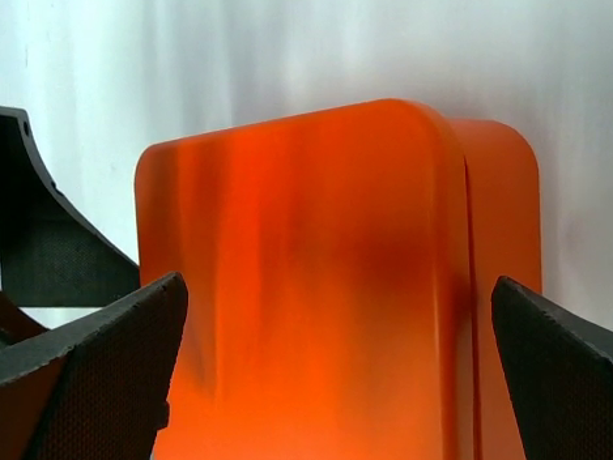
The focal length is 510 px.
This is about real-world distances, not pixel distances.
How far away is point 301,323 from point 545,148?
10.6 centimetres

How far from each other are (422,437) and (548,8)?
14.6 centimetres

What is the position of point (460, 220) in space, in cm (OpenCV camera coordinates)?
(4.2, -0.3, 13.7)

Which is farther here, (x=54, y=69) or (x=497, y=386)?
(x=54, y=69)

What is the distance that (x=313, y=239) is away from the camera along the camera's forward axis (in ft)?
0.563

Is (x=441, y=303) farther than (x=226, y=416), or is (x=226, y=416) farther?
(x=226, y=416)

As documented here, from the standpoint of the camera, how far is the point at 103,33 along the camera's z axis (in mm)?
408

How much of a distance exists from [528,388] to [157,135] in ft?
1.028

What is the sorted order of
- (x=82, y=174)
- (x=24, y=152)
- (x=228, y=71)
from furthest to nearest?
(x=82, y=174)
(x=228, y=71)
(x=24, y=152)

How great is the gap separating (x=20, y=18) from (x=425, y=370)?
0.571 m

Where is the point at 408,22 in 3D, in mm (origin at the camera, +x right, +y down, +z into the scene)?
(42, -86, 209)

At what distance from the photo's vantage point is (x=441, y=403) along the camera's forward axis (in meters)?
0.140

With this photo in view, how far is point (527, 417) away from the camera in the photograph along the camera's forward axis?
119mm

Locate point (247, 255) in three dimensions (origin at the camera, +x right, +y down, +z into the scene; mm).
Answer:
(-22, 10, 199)

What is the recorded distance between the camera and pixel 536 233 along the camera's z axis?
0.173 m

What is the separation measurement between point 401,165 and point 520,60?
0.075 metres

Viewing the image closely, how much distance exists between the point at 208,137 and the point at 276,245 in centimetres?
5.8

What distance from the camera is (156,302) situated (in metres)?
0.131

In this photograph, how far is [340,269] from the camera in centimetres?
16.4

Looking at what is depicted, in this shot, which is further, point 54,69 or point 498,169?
point 54,69

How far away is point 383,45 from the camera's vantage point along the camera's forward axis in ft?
0.719

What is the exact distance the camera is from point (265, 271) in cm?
19.2

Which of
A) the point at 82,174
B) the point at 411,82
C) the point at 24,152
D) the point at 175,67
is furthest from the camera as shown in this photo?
the point at 82,174
